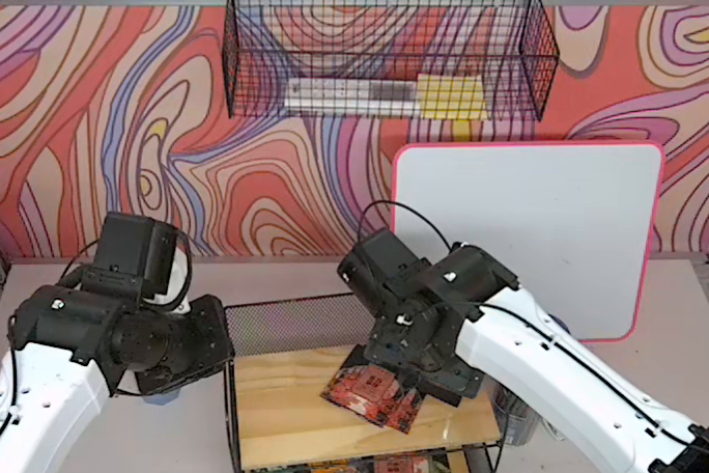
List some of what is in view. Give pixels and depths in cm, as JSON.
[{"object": "black wire two-tier shelf", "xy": [306, 457], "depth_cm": 82.2}, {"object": "yellow sticky notes", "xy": [438, 89], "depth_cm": 92.4}]
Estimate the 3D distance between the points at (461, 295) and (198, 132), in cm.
62.2
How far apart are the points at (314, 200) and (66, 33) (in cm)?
41.8
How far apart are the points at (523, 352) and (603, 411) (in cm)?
7.1
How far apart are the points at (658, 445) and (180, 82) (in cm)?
78.4
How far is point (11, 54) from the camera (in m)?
0.991
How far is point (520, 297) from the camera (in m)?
0.603
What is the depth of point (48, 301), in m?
0.546
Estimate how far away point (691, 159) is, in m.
1.125
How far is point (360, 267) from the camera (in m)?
0.699
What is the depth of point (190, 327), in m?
0.693
